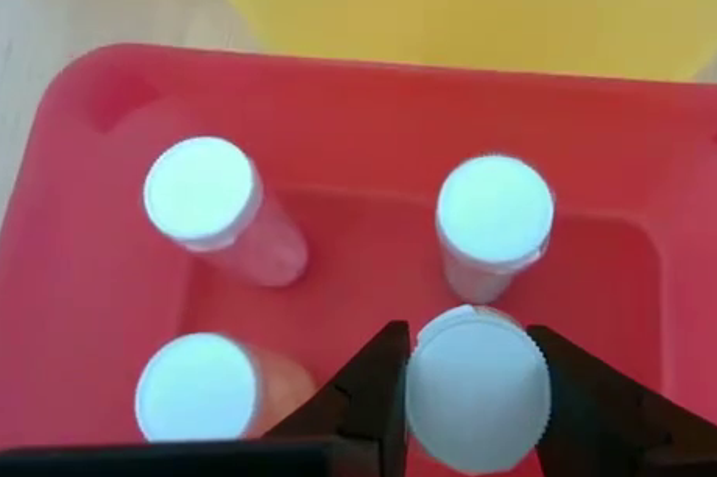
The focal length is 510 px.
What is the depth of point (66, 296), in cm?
12.4
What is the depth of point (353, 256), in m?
0.18
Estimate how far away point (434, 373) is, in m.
0.09
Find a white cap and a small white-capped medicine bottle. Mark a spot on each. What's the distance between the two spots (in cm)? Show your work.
White cap: at (198, 382), depth ≈ 10.8 cm
Small white-capped medicine bottle: at (212, 208), depth ≈ 11.8 cm
Offset in the image plane ≈ 3.9 cm
Depth offset = 11.8 − 10.8 = 1.0 cm
Distance = √(offset in the image plane² + depth offset²) = √(3.9² + 1.0²) = 4.0 cm
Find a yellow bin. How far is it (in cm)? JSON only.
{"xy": [638, 30], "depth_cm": 15.4}
